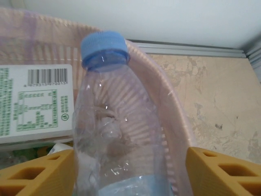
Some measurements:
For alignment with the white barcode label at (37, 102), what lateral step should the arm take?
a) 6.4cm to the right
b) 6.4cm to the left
b)
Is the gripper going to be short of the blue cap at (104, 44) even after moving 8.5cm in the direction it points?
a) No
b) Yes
a)
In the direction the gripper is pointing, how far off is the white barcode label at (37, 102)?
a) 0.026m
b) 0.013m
a)
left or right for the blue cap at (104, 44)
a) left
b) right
a)
